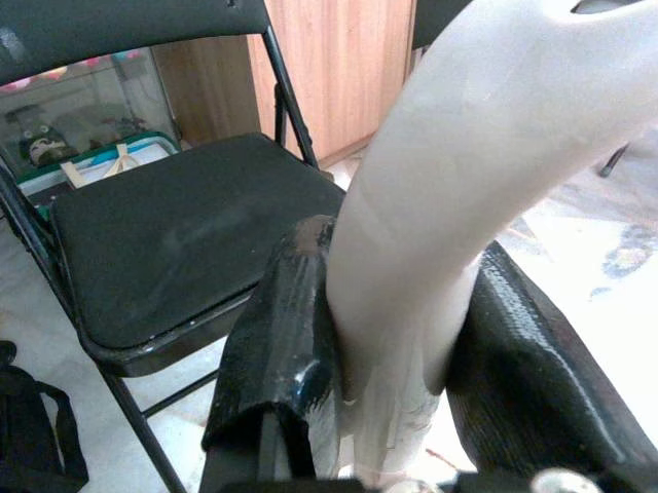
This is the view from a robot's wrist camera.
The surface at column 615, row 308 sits 0.967 m from the camera.
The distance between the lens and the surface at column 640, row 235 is 1.159 m.
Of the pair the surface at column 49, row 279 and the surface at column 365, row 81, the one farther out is the surface at column 365, row 81.
